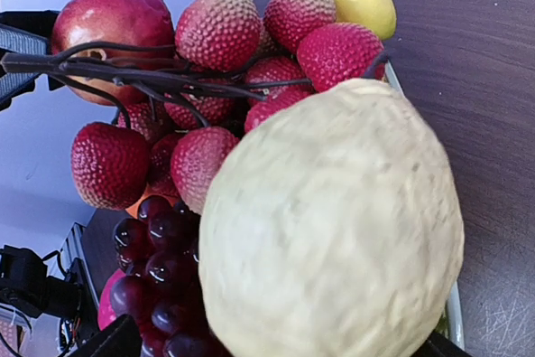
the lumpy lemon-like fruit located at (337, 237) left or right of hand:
right
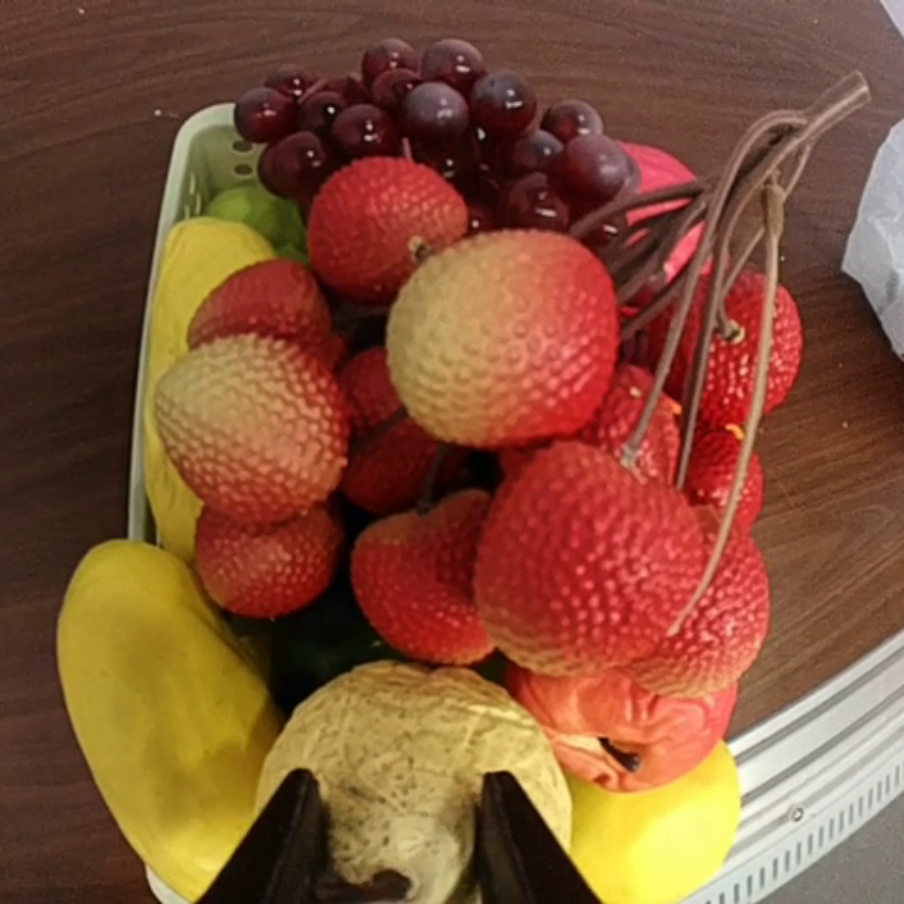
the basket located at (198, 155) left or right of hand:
left
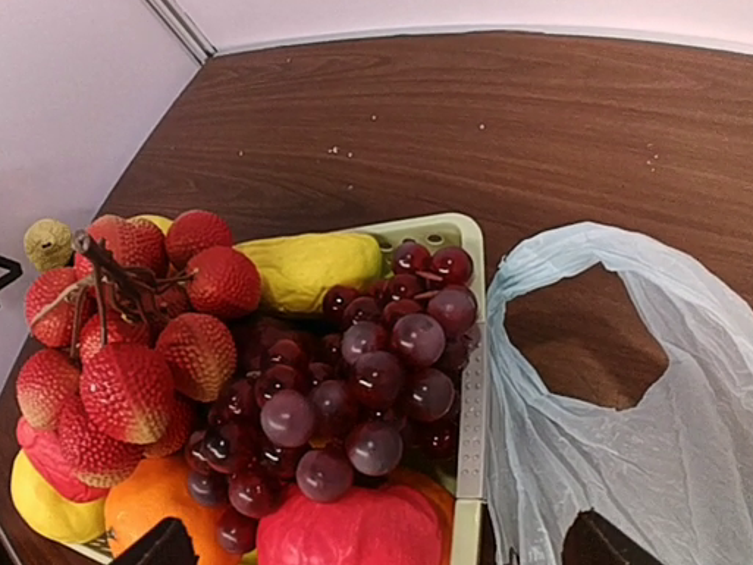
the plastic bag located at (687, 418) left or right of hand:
right
